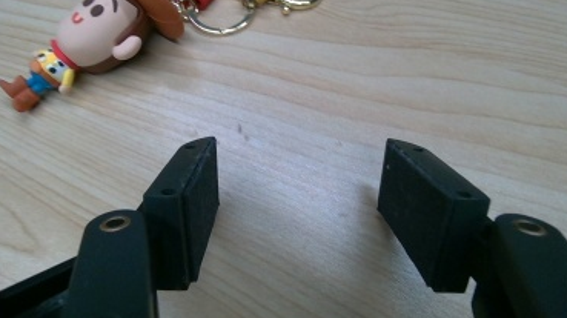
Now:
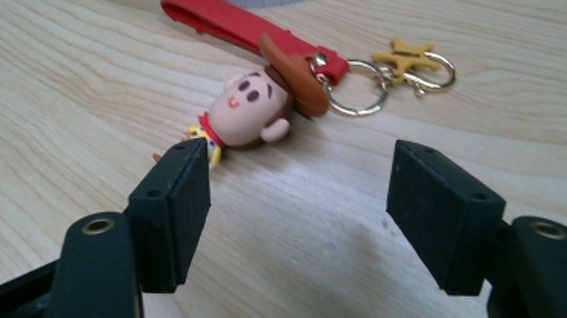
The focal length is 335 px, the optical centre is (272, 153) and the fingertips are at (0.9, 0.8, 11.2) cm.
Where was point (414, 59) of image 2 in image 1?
out of view
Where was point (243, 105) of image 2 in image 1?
[87, 20]
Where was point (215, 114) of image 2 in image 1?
[60, 32]
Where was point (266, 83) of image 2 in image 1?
out of view
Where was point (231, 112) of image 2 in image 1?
[76, 29]
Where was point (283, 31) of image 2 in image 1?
out of view
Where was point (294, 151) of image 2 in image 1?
[155, 71]
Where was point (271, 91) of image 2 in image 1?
[116, 5]
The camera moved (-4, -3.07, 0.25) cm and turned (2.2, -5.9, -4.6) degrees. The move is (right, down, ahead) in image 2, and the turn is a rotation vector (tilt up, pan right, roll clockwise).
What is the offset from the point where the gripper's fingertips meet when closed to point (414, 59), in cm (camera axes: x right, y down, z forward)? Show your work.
In image 1: out of view, so can't triangulate
Depth by eye ≈ 15.3 cm
Right of the camera = (x − centre x) × depth ÷ focal length = (414 − 272) × 15.3 ÷ 335 = 6.5 cm
Down from the camera = (y − centre y) × depth ÷ focal length = (59 − 153) × 15.3 ÷ 335 = -4.3 cm
From the fingertips = (right, down, depth) − fingertips = (6.5, -4.3, 15.3) − (0.9, 0.8, 11.2) = (5.6, -5.1, 4.1) cm
Between the fingers? no
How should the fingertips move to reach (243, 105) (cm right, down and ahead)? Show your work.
In image 1: (87, 20)
Lens distortion: small
Without the rotation = (87, 20) rotated by (-2.2, 5.9, 4.6) degrees = (142, 28)
Shift in x = 142 − 243 = -101 px
Pixels from centre = 142 − 272 = -130 px
Depth = (focal length × move right − pixels from centre × move ahead) ÷ shift = (335 × (-4) − (-130) × 0.25) ÷ (-101) = (-1340 − (-32.5)) ÷ (-101) = -1307.5 ÷ (-101) = 12.9 cm
Right of the camera = (x − centre x) × depth ÷ focal length = (243 − 272) × 12.9 ÷ 335 = -1.1 cm
Down from the camera = (y − centre y) × depth ÷ focal length = (105 − 153) × 12.9 ÷ 335 = -1.8 cm
From the fingertips = (right, down, depth) − fingertips = (-1.1, -1.8, 12.9) − (0.9, 0.8, 11.2) = (-2.0, -2.6, 1.7) cm
Between the fingers? no
